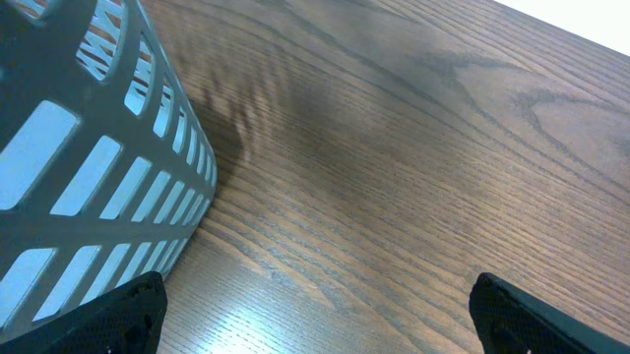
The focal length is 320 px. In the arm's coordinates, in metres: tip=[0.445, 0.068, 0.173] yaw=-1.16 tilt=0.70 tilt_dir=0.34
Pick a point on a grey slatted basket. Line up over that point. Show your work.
Grey slatted basket: at (108, 163)
Spot straight below the gripper: (303, 269)
Error right in the image ≈ -0.064 m
Error up in the image ≈ 0.038 m
Image right, in the arm's axes = (cos(yaw), sin(yaw)) = (cos(-1.16), sin(-1.16)) = (0.399, -0.917)
Image up, in the arm's axes = (-sin(yaw), cos(yaw)) = (0.917, 0.399)
Move = error right × image right + error up × image up = -0.064 × (0.399, -0.917) + 0.038 × (0.917, 0.399) = (0.009, 0.074) m
Goal = tip + move = (0.445, 0.068) + (0.009, 0.074) = (0.454, 0.142) m
Distance to move = √(0.009² + 0.074²) = 0.075 m
Lined up already (within 0.02 m)? 0.075 ≥ 0.02, so no
